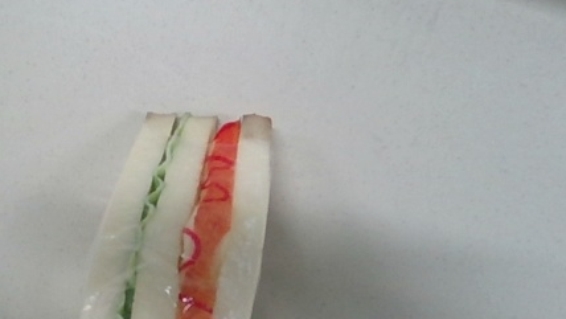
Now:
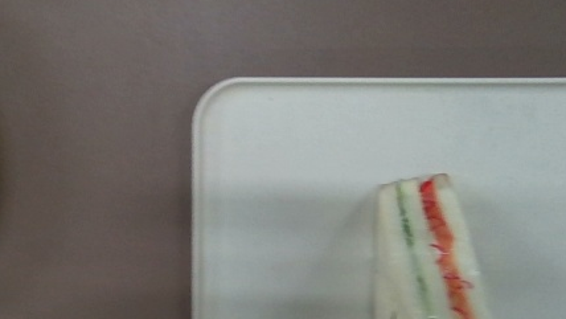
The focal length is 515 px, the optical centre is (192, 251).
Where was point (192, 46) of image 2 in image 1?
out of view
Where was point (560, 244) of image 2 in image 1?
[427, 298]
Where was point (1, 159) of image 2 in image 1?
out of view
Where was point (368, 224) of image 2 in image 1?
[121, 181]
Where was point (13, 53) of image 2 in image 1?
out of view
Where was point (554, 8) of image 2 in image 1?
out of view
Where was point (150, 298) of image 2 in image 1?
out of view
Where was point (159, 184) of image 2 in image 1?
out of view
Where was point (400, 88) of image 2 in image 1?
out of view
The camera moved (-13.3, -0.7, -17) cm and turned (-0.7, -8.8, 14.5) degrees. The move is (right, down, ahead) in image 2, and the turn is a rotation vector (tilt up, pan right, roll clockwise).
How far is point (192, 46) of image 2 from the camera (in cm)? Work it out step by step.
In image 1: out of view, so can't triangulate
Estimated depth ≈ 35.8 cm
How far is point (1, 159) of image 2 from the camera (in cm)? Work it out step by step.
In image 1: out of view, so can't triangulate
Estimated depth ≈ 40.0 cm
